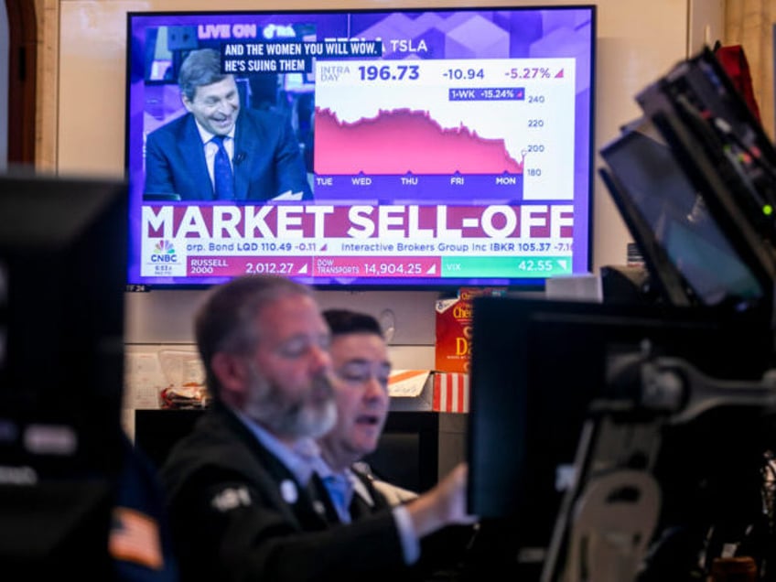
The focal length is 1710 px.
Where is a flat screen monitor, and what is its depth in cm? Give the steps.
Location: (364, 147)
Edges: (126, 155), (591, 140)
Apparent size = √((591 - 126)² + (155 - 140)²) = 465 px
Physical size ≈ 126.8 cm
Depth = focal length · physical size / apparent size = 1710 · 126.8 / 465 = 466.3 cm
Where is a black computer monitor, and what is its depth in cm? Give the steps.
Location: (677, 226)
Edges: (615, 140), (739, 308)
Apparent size = √((739 - 615)² + (308 - 140)²) = 209 px
Physical size ≈ 32.8 cm
Depth = focal length · physical size / apparent size = 1710 · 32.8 / 209 = 268.4 cm
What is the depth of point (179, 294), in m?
4.801
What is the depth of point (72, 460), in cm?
224.6
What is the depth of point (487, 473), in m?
2.471
